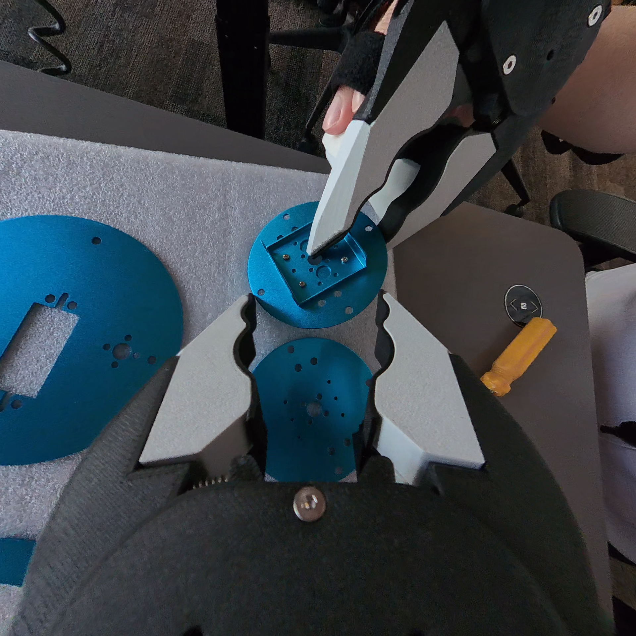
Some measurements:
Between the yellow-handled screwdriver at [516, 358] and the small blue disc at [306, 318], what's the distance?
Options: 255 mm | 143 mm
143 mm
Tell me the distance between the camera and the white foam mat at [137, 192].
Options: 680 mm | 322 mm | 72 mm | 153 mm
153 mm
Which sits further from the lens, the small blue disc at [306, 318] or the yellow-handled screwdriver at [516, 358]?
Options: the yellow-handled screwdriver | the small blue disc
the yellow-handled screwdriver
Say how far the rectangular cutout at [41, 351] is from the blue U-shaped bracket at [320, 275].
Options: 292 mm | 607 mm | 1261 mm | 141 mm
141 mm
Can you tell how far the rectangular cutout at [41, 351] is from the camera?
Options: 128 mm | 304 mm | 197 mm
128 mm
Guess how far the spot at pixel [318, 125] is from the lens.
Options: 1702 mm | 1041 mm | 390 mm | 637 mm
1041 mm
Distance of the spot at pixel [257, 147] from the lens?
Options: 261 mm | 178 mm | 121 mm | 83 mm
178 mm
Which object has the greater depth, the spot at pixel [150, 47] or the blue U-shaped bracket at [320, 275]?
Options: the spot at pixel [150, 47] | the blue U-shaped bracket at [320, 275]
the spot at pixel [150, 47]
